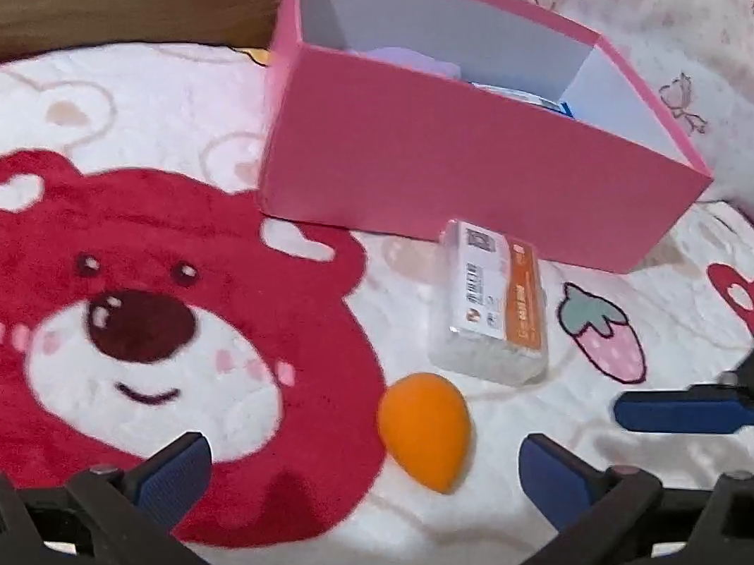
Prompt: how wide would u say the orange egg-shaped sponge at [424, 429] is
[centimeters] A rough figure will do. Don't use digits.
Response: Four centimetres.

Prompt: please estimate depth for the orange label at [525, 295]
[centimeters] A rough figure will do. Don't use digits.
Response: Twenty-eight centimetres.

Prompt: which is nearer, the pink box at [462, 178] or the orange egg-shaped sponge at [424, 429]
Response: The orange egg-shaped sponge.

